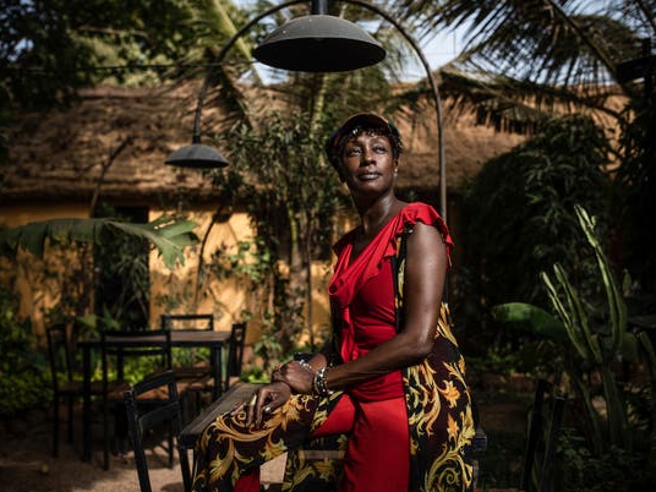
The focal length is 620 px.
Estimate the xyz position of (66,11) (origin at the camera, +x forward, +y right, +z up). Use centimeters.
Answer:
(1146, -476, 427)

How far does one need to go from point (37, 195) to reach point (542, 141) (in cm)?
737

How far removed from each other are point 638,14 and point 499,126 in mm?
2702

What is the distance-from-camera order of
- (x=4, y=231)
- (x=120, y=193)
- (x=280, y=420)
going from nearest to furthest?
1. (x=280, y=420)
2. (x=4, y=231)
3. (x=120, y=193)

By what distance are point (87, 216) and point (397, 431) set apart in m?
8.78

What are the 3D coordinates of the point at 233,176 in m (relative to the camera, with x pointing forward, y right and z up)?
(8.23, -1.25, 0.92)

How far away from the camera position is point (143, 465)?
7.90 ft

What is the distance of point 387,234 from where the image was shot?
6.00 feet

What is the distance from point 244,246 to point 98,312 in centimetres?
315

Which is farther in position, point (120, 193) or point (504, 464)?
point (120, 193)

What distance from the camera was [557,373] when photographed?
3.52 metres

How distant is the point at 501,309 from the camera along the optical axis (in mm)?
4185

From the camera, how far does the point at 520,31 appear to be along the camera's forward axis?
281 inches

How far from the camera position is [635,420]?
486 centimetres

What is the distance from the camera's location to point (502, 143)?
430 inches

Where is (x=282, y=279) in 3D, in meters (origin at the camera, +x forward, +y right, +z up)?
(9.08, -0.67, -0.49)

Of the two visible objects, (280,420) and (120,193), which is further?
(120,193)

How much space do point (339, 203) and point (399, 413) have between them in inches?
269

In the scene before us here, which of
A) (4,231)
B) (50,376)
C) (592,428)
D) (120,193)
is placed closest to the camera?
(592,428)

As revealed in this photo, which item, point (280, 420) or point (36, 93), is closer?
point (280, 420)

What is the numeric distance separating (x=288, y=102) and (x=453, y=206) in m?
3.20

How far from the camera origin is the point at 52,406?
682 cm

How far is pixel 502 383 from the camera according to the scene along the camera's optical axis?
777 centimetres
